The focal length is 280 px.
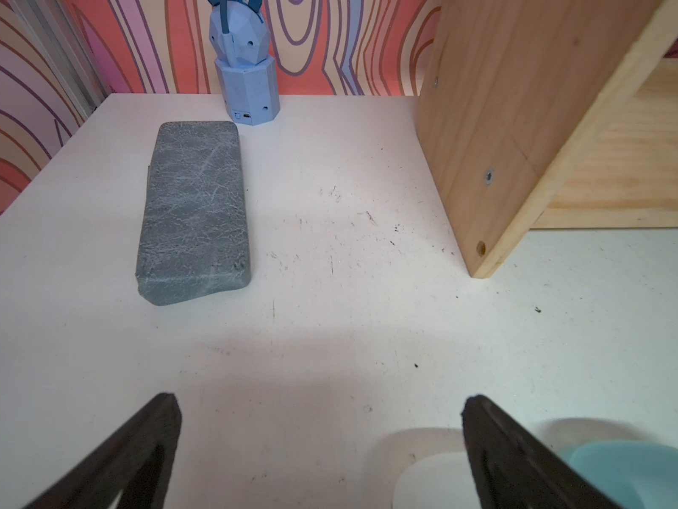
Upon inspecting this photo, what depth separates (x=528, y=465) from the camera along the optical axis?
0.069m

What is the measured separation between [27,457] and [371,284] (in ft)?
0.665

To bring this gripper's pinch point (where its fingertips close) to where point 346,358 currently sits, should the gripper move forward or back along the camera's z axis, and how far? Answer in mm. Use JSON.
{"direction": "forward", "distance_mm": 77}

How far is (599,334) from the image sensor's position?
19.1 cm

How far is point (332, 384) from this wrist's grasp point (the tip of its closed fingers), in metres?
0.071

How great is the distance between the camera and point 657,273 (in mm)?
223

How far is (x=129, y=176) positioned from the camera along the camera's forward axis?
257mm

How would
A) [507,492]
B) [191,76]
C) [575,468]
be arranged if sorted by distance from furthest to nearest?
[191,76] > [575,468] > [507,492]

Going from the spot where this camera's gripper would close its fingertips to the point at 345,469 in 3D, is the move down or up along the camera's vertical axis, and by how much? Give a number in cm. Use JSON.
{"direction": "down", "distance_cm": 4.9}

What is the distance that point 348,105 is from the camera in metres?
0.356

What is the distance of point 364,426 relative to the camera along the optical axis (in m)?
0.152

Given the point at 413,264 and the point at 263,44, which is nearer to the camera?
the point at 413,264

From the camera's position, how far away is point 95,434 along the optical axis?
0.142 meters

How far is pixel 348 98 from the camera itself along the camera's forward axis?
1.211 ft

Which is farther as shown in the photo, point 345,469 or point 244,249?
point 244,249

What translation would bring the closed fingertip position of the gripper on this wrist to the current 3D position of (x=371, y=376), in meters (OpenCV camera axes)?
(0.022, 0.017, 0.071)

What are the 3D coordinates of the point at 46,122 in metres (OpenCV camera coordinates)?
(-0.330, -0.139, 0.305)

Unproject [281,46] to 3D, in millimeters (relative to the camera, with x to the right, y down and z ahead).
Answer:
(-73, -244, 351)

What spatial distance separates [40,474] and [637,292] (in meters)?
0.372

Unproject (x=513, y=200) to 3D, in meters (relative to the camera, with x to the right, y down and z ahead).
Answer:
(0.096, -0.028, 0.160)

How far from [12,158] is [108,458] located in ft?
1.198

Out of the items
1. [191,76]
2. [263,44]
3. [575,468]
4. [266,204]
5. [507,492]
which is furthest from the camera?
[191,76]

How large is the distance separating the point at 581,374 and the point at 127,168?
1.265 feet

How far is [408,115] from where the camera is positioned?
34.7 cm

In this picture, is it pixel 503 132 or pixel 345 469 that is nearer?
pixel 345 469

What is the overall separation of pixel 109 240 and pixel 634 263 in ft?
1.322

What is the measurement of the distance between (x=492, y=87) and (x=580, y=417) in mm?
180
